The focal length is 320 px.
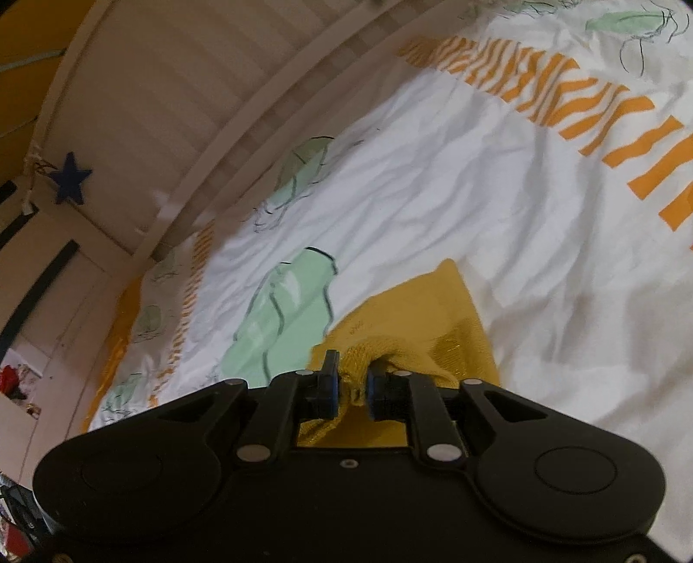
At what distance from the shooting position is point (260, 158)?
3.274 ft

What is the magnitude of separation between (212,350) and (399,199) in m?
0.384

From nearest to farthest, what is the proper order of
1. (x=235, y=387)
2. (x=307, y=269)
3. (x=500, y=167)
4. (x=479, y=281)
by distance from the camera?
(x=235, y=387) < (x=479, y=281) < (x=500, y=167) < (x=307, y=269)

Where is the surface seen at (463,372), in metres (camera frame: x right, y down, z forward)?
(0.061, 0.047, 0.164)

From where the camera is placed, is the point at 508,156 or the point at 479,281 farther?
the point at 508,156

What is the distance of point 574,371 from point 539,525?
0.408 ft

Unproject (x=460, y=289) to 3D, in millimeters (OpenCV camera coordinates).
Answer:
(70, 3, 199)

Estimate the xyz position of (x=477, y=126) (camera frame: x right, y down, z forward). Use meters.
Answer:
(0.143, -0.179, 0.313)

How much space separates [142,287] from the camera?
104.8 cm

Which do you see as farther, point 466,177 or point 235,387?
point 466,177

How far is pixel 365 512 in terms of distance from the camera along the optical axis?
43 mm

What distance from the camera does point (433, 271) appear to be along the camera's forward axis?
0.778 feet

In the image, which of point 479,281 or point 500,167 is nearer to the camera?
point 479,281

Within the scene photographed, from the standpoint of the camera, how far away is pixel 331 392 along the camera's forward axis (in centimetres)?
9.6

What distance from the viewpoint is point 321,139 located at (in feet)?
2.428

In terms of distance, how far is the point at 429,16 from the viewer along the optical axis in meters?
0.691

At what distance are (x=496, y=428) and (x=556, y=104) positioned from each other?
303mm

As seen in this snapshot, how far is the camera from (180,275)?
0.954 m

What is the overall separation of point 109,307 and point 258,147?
87.0 cm

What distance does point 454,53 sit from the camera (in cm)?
46.4

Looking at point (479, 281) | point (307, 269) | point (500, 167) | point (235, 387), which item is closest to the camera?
point (235, 387)

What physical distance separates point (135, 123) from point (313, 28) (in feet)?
2.390

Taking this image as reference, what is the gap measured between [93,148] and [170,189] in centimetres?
42.5
